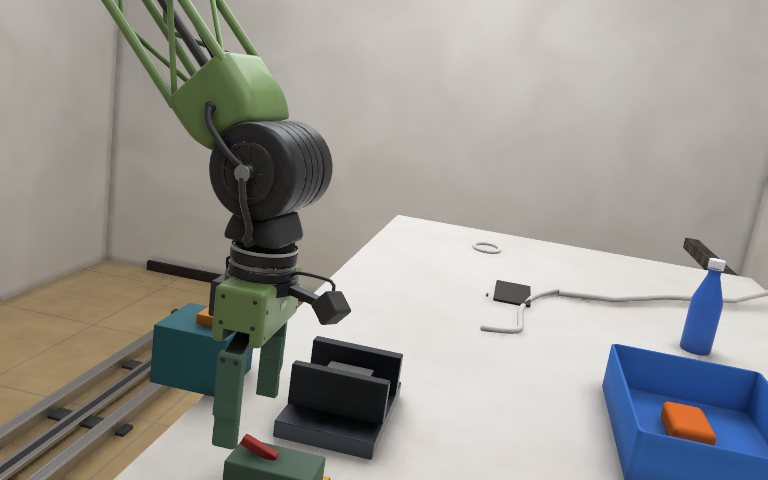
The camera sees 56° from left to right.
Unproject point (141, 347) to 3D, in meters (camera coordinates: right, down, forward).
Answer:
(-0.914, 0.405, 2.701)

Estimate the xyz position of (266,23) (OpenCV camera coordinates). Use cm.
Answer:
(-54.8, -101.0, 334.2)

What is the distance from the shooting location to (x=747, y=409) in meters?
1.081

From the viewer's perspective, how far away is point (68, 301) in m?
3.128

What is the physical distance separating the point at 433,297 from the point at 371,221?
1998 millimetres

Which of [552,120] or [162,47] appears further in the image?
[162,47]

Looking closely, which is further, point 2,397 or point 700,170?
point 700,170

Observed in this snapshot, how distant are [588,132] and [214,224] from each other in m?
1.850

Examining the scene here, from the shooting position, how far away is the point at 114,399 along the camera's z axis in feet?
7.633

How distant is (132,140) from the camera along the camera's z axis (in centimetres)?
359.6

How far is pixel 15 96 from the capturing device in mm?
2883

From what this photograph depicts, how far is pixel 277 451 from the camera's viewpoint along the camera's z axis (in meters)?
0.728

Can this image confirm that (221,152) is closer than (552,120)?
Yes

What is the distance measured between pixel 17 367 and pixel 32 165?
98.7 cm

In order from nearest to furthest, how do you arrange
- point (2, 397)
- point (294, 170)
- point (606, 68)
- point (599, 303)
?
point (294, 170) → point (599, 303) → point (2, 397) → point (606, 68)

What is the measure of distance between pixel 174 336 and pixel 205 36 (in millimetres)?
426

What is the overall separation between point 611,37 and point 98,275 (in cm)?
262.7

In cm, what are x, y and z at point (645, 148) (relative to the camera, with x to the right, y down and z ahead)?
(113.9, -39.9, 312.2)

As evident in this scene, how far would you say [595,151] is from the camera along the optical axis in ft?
10.385

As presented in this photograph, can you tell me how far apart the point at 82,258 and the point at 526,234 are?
2.170 meters

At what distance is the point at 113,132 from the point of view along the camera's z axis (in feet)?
11.835

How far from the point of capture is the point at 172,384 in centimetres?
91.8

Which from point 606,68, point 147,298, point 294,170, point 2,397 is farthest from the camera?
point 147,298
